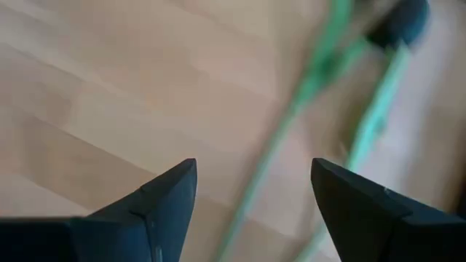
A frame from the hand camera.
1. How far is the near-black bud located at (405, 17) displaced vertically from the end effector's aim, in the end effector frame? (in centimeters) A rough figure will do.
up by 7 centimetres
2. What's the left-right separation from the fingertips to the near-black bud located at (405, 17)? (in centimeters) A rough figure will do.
right by 13 centimetres
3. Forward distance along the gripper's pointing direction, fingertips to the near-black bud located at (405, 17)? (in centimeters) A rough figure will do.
11 centimetres
